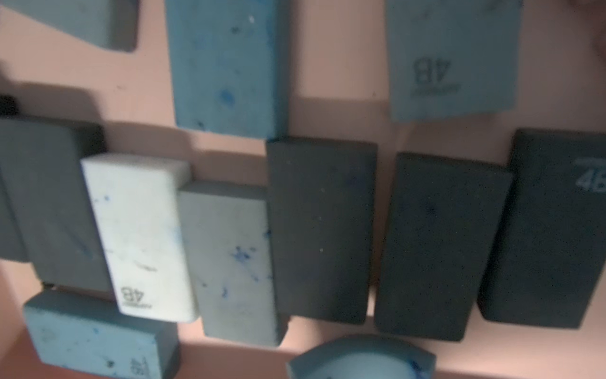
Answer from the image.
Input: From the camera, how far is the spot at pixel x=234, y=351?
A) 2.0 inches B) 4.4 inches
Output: B) 4.4 inches
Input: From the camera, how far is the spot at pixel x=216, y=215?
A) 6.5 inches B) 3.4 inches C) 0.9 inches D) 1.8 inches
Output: B) 3.4 inches
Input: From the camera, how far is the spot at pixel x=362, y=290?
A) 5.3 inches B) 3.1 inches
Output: B) 3.1 inches
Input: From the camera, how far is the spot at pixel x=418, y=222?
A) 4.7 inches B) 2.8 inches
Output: B) 2.8 inches
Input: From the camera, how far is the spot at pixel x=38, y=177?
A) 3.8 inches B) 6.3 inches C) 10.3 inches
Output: A) 3.8 inches
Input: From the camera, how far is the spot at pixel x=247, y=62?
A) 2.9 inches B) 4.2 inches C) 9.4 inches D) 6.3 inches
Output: A) 2.9 inches
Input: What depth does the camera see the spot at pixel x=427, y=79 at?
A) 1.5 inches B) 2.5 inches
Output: B) 2.5 inches
